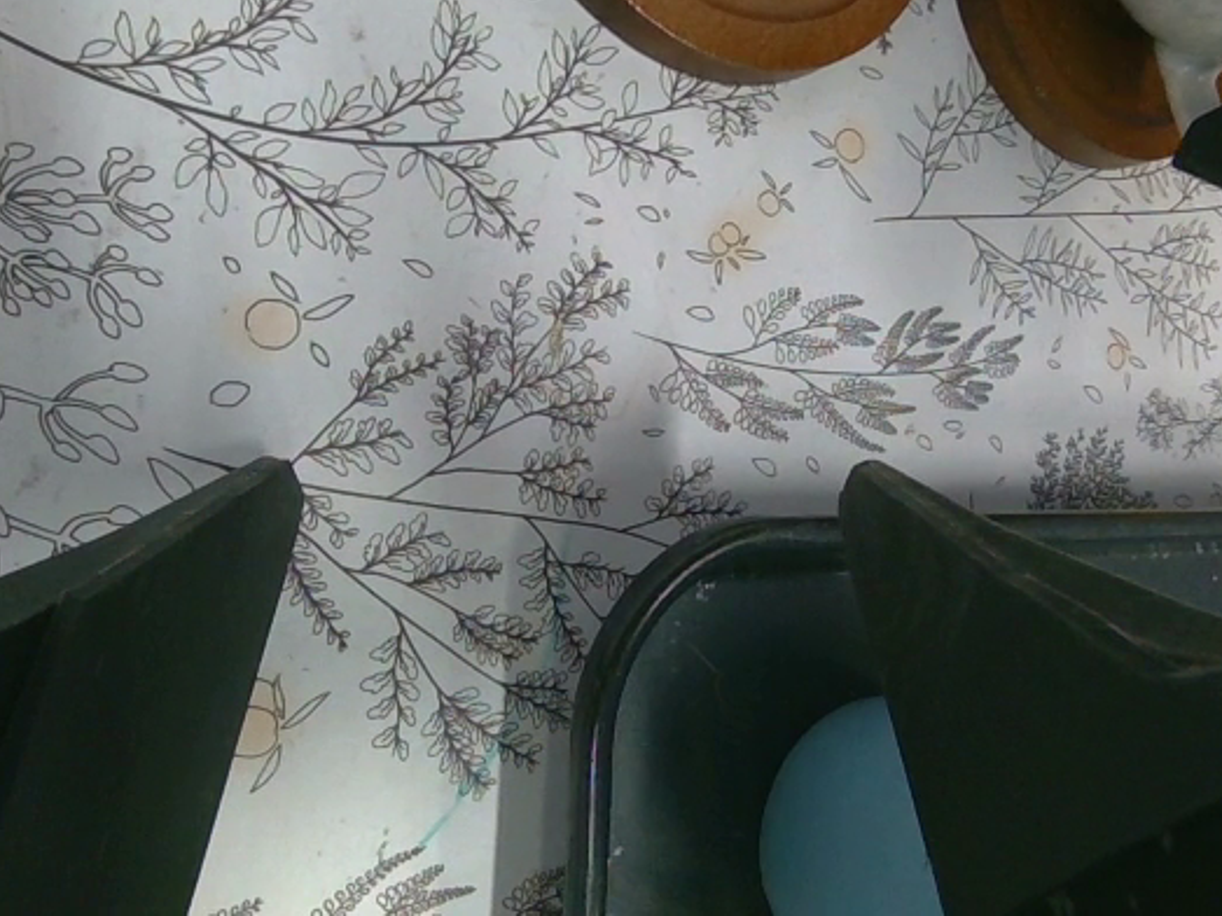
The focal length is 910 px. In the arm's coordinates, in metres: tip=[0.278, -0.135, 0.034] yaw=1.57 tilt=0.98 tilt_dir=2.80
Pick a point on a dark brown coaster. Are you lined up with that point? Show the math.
Dark brown coaster: pixel (1026, 5)
Spot straight below the gripper: (507, 469)
Gap right in the image ≈ 0.130 m
Gap up in the image ≈ 0.109 m
Image right, in the arm's axes = (cos(yaw), sin(yaw)) = (cos(1.57), sin(1.57)) = (0.001, 1.000)
Image up, in the arm's axes = (-sin(yaw), cos(yaw)) = (-1.000, 0.001)
Move = gap right × image right + gap up × image up = 0.130 × (0.001, 1.000) + 0.109 × (-1.000, 0.001) = (-0.109, 0.130) m
Target = tip + move = (0.278, -0.135) + (-0.109, 0.130) = (0.169, -0.005) m
Length of the move = √((-0.109)² + 0.130²) = 0.170 m
Lined up (within 0.02 m)? 0.170 ≥ 0.02, so no
